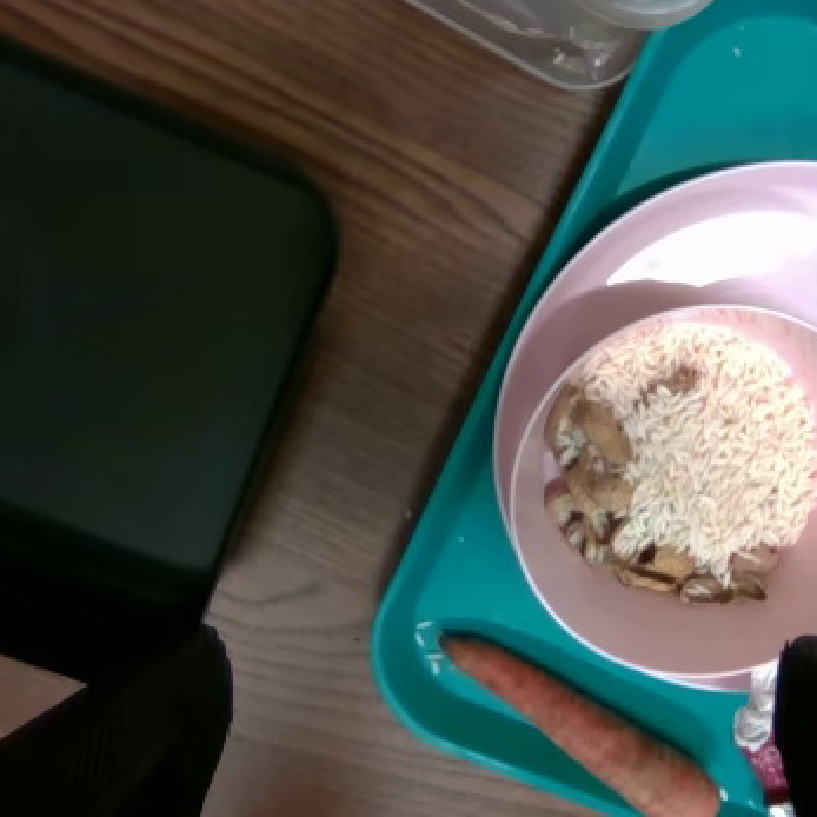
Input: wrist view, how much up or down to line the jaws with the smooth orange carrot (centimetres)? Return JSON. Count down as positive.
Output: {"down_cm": 17.8}
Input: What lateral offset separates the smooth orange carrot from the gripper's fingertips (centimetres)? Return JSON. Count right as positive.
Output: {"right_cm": 5.0}
